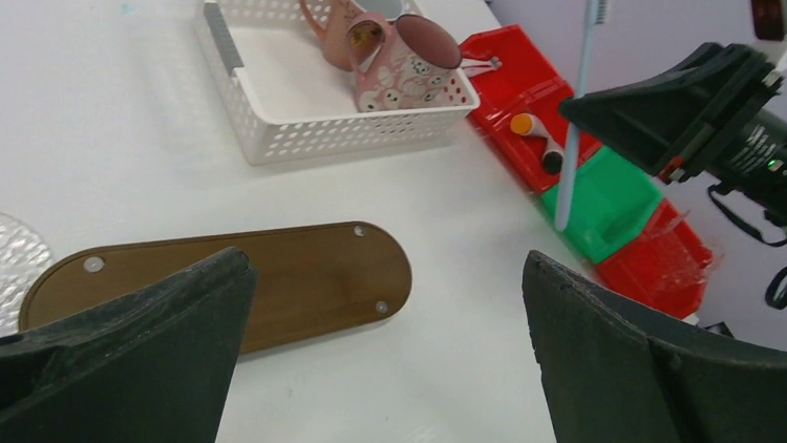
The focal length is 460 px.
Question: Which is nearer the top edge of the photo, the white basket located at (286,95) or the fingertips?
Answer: the white basket located at (286,95)

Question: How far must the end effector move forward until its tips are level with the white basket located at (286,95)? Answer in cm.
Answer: 34.7 centimetres

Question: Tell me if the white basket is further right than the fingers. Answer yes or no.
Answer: no

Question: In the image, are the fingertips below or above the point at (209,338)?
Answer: above

